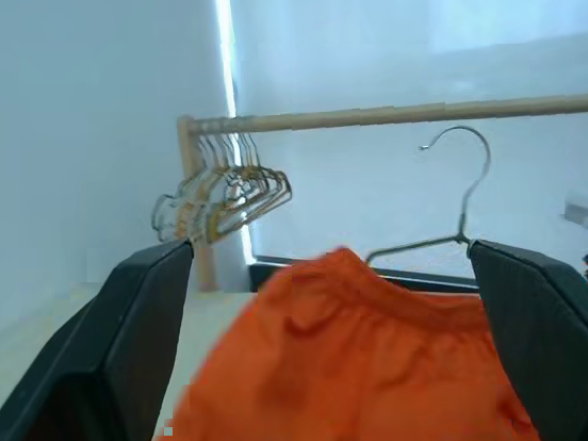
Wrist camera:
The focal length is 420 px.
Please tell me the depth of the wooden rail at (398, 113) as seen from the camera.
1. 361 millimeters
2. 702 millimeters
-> 2
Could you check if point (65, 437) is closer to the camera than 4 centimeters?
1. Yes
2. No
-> 2
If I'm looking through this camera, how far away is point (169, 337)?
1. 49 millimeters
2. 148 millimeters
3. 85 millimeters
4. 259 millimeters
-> 3
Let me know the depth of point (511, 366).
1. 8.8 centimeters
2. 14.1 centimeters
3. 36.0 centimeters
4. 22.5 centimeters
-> 1
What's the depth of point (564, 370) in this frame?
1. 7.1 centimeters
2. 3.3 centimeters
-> 1
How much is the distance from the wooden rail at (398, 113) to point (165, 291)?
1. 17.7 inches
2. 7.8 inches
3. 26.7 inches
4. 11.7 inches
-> 3
